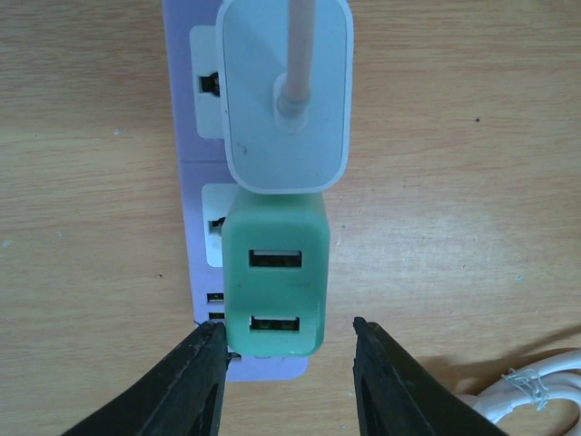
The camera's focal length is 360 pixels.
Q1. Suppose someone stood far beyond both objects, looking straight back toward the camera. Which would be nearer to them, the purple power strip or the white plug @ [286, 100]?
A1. the purple power strip

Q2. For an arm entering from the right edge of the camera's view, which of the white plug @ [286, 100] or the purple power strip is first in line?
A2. the white plug

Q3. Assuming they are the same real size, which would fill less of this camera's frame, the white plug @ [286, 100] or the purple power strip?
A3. the purple power strip

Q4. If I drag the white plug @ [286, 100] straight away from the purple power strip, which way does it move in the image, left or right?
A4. right

